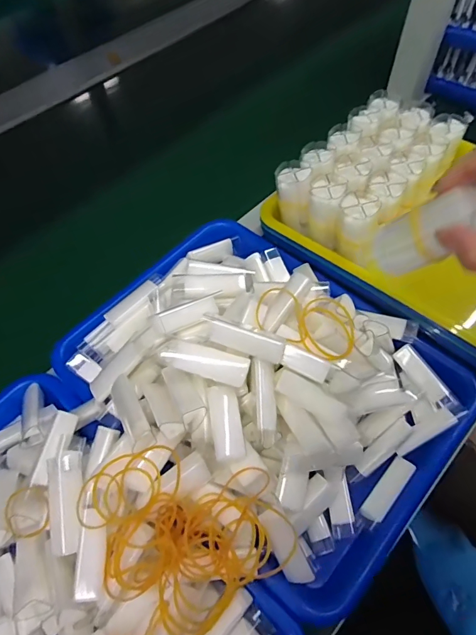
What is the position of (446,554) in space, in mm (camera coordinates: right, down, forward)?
(204, 231, 369)

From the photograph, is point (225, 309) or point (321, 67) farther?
point (321, 67)

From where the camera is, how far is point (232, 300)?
0.35 metres

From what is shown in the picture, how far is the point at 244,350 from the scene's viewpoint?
299 millimetres

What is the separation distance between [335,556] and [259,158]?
66.5cm

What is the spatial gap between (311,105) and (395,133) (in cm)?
32.5

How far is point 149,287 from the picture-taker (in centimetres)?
38.4

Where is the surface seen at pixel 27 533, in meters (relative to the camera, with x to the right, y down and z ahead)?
(-0.150, 0.155, 0.280)

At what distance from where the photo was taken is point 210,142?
757mm

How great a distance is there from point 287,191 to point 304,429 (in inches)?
9.68

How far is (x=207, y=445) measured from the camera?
0.27 meters

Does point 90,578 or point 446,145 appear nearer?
point 90,578

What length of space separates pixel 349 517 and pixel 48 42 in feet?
4.27

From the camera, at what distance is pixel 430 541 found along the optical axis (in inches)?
15.27

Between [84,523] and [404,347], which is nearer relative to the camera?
[84,523]

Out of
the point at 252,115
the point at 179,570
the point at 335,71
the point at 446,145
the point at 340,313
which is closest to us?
the point at 179,570

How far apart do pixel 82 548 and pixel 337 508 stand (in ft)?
0.61

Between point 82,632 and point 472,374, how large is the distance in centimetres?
36.4

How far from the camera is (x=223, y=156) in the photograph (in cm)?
76.3

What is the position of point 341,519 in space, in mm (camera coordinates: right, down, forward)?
(80, 157, 298)

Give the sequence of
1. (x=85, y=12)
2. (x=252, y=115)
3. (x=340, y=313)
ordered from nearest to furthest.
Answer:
(x=340, y=313), (x=252, y=115), (x=85, y=12)

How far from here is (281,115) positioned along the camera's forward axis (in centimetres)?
72.6

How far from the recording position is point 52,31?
3.528 ft
